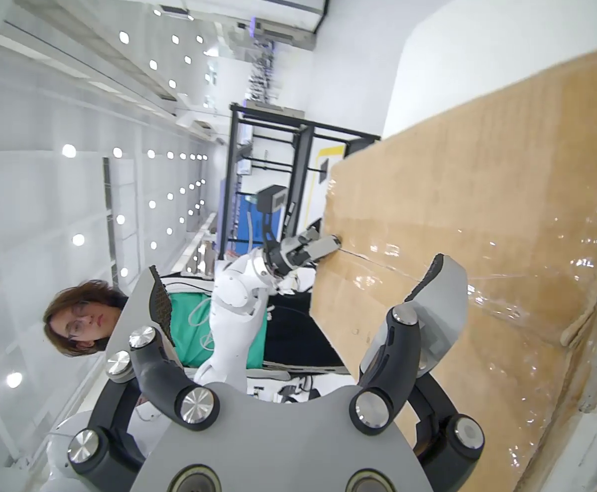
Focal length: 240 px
**Question:** Estimate how far the surface at x=194, y=344 lies from the surface at x=83, y=141 in the physical scene.
**Answer:** 439.1 centimeters

**Question:** Camera distance of the surface at x=276, y=323?
**Answer:** 89.3 centimeters

**Question:** Is the surface at x=194, y=344 farther from the camera than the surface at x=52, y=455, or is it the other way around?
**Answer:** The surface at x=194, y=344

**Question:** the surface at x=69, y=33 vs the surface at x=350, y=465, which is further away
**Answer:** The surface at x=69, y=33

